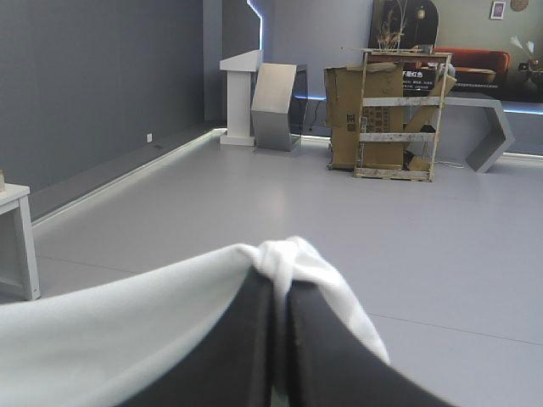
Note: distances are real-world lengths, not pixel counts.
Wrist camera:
Between point [217, 387] and point [170, 386], what's the distance? 7 mm
For the log: distance between point [321, 348] and point [262, 286]? 29 mm
Now determine: point [234, 319] or point [217, 387], which is farther from the camera? point [234, 319]
Which one's further back, point [262, 286] or point [170, 386]? point [262, 286]
